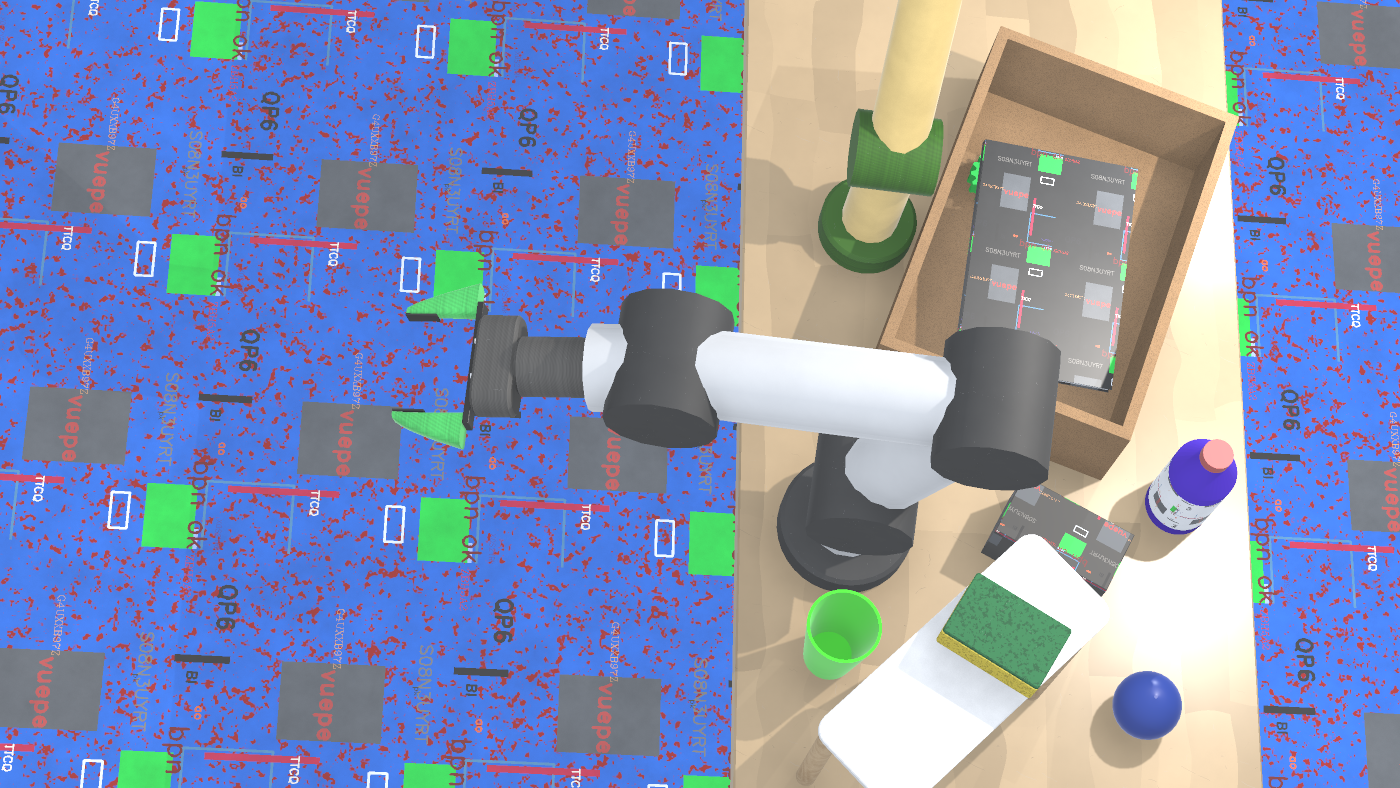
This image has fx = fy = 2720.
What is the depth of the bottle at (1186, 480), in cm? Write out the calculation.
Physical size: about 6.2 cm
Opposite edges: (1167, 464), (1217, 505)
Size in pixels = sqrt((1217 - 1167)^2 + (505 - 464)^2) = 65 px
Depth = focal length * physical size / size in pixels = 2720 * 6.2 / 65 = 259.4 cm
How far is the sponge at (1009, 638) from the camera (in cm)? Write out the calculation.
Physical size: about 9.7 cm
Opposite edges: (956, 606), (1051, 664)
Size in pixels = sqrt((1051 - 956)^2 + (664 - 606)^2) = 111 px
Depth = focal length * physical size / size in pixels = 2720 * 9.7 / 111 = 237.7 cm
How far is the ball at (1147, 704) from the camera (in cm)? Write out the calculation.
Physical size: about 6.5 cm
Opposite edges: (1147, 671), (1147, 739)
Size in pixels = 739 - 671 = 68 px
Depth = focal length * physical size / size in pixels = 2720 * 6.5 / 68 = 260.0 cm
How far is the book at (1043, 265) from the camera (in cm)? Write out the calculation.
Physical size: about 16.2 cm
Opposite edges: (968, 255), (1124, 276)
Size in pixels = sqrt((1124 - 968)^2 + (276 - 255)^2) = 157 px
Depth = focal length * physical size / size in pixels = 2720 * 16.2 / 157 = 280.7 cm
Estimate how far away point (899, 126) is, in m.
2.590
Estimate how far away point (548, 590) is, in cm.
345.0
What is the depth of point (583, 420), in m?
3.536
